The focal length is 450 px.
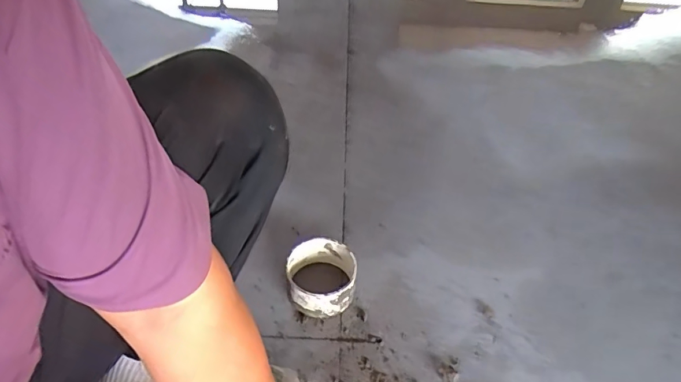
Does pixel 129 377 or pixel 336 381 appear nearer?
pixel 129 377

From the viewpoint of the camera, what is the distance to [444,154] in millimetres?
1071

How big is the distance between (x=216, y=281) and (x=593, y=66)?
1359 mm

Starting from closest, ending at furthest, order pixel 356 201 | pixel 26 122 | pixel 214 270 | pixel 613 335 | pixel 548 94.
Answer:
1. pixel 26 122
2. pixel 214 270
3. pixel 613 335
4. pixel 356 201
5. pixel 548 94

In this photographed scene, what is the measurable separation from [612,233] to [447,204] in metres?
0.30

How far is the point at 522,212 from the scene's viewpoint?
897 millimetres

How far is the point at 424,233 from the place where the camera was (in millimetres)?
829

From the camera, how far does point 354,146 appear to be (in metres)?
1.08

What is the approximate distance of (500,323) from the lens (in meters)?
0.73

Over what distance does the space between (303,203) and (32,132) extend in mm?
663

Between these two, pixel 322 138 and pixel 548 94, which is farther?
pixel 548 94

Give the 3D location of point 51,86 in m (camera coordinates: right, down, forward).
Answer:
(-0.133, -0.048, 0.207)

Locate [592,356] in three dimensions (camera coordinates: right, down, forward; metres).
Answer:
(0.385, 0.253, 0.685)

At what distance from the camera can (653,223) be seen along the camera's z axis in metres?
0.86

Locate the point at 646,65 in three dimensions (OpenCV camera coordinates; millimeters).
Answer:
(849, -350, 1247)

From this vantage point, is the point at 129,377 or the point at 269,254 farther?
the point at 269,254

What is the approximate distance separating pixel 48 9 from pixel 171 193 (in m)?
0.13

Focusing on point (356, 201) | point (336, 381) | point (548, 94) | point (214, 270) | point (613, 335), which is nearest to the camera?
point (214, 270)

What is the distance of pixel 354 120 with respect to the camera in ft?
3.73

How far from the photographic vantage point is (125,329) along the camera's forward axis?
0.33 metres

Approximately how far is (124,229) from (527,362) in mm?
632

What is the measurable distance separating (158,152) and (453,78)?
1209 millimetres

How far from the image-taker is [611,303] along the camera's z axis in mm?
745
